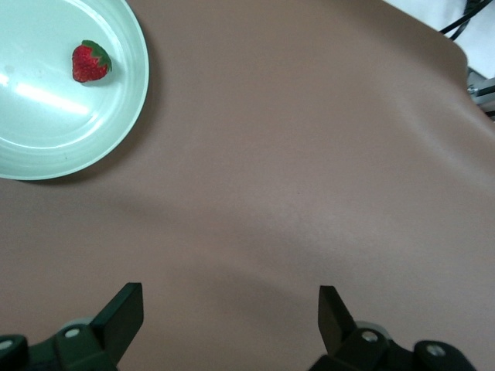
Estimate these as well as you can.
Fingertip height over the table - 15.1 cm
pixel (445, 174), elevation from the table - 0.0 cm
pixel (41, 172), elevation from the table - 2.1 cm
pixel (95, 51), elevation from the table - 2.1 cm
